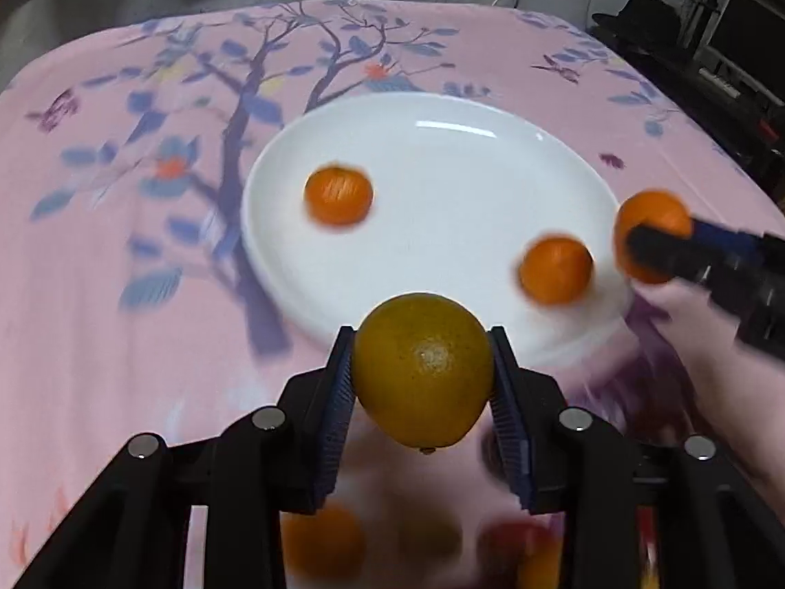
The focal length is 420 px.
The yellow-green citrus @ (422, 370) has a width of 4.1 cm.
